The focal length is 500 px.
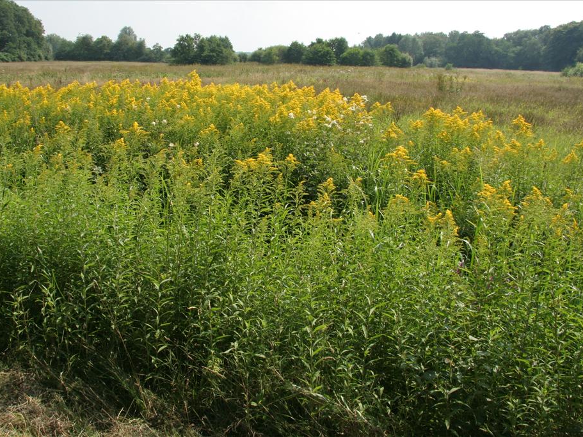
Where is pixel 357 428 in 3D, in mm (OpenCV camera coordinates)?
(327, 1041, 2499)

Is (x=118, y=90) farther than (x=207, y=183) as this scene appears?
Yes

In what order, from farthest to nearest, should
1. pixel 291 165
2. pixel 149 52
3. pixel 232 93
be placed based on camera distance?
1. pixel 149 52
2. pixel 232 93
3. pixel 291 165

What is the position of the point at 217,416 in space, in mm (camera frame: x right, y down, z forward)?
(-414, 1113, 2839)

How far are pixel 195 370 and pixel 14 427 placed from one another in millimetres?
1027

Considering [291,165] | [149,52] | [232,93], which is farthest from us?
[149,52]

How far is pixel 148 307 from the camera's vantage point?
3187mm

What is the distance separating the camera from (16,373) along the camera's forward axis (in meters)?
3.22

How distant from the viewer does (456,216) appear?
4.69m

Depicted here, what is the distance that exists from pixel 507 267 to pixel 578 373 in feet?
2.25

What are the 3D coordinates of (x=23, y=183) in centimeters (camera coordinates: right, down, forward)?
(-296, -39, 558)

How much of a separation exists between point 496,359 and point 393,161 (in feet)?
9.94

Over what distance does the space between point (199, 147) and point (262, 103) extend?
128cm

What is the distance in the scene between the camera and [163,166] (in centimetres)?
589

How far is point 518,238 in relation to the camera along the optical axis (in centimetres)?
292

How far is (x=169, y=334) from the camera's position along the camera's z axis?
314 centimetres

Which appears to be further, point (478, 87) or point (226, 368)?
point (478, 87)

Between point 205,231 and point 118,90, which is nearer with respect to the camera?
point 205,231

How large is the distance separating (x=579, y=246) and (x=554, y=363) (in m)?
0.73

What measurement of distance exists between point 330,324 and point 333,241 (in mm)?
613

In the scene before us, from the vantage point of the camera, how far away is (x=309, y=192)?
5.44 meters

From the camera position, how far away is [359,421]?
2.47 metres

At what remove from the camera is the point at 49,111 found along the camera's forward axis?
7746 mm
